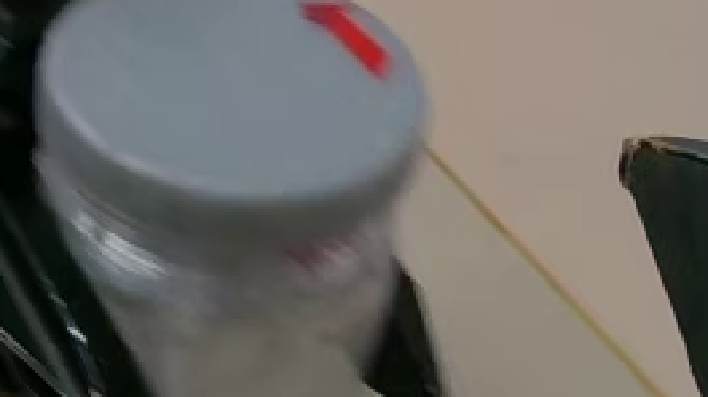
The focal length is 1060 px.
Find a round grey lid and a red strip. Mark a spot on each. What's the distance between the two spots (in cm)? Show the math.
Round grey lid: at (213, 100), depth ≈ 13.0 cm
Red strip: at (331, 14), depth ≈ 14.9 cm
Difference in the image plane ≈ 2.0 cm
Depth difference = 14.9 - 13.0 = 1.9 cm
Total distance = sqrt(difference in the image plane^2 + depth difference^2) = sqrt(2.0^2 + 1.9^2) = 2.8 cm
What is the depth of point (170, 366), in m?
0.13
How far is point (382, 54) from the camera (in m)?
0.14
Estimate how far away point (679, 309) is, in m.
0.09
